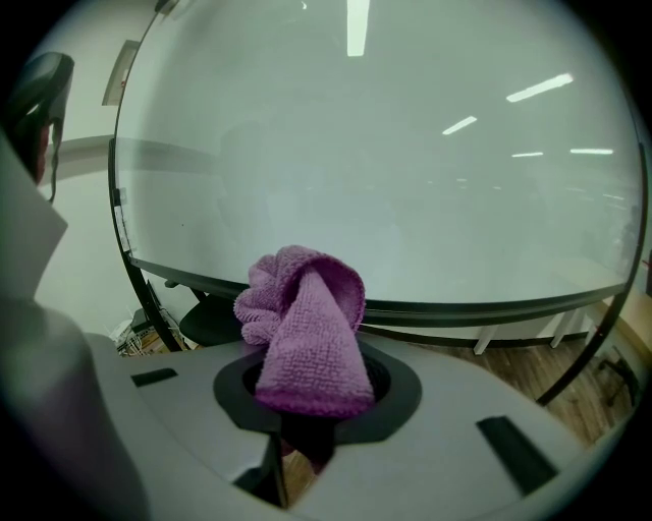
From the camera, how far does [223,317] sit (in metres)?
0.598

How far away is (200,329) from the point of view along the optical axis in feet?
1.779

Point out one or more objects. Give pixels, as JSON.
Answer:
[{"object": "bunched purple terry cloth", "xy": [305, 335]}]
